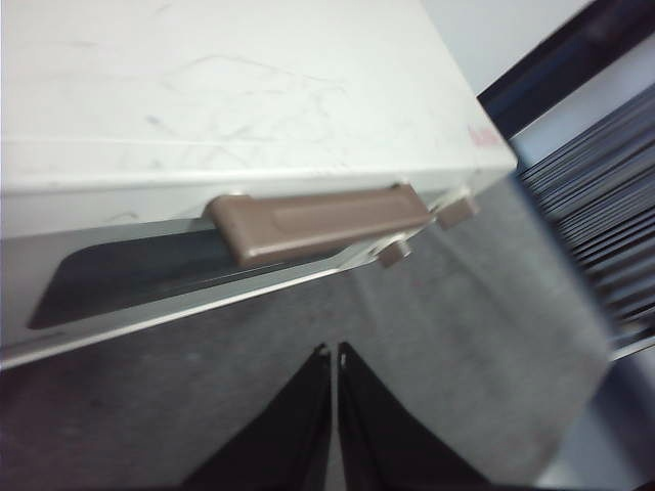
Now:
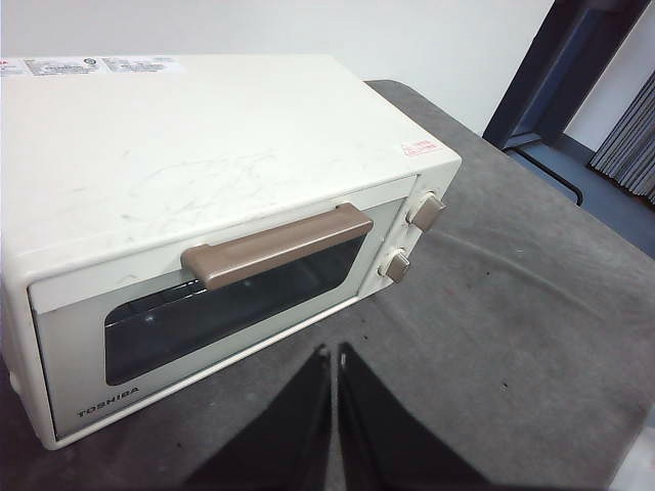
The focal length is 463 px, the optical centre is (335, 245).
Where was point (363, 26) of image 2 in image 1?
out of view
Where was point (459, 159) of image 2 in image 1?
[515, 163]
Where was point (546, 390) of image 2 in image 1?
[479, 409]
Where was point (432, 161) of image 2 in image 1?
[494, 158]
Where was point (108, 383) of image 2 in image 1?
[29, 326]
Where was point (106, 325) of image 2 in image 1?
[61, 266]
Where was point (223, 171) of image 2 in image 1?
[286, 91]
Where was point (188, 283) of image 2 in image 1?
[193, 234]
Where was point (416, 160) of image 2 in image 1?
[481, 152]
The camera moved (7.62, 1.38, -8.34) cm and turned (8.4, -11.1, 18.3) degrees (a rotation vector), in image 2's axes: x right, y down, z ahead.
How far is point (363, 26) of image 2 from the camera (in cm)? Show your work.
Match in image 1: out of view, so can't triangulate
Depth by eye ≈ 94.8 cm
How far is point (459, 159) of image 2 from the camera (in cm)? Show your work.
Match in image 1: (515, 163)
Lens distortion: small
Corrected for the turn = (515, 163) rotated by (-8.4, 11.1, -18.3) degrees = (592, 156)
Parallax in x = 592 − 459 = 133 px
Pixels from centre = 592 − 335 = 257 px
Depth = (focal length × move right − pixels from centre × move ahead) ÷ parallax = (463 × 7.62 − 257 × (-8.34)) ÷ 133 = (3528.06 − (-2143.38)) ÷ 133 = 5671.44 ÷ 133 = 42.6 cm
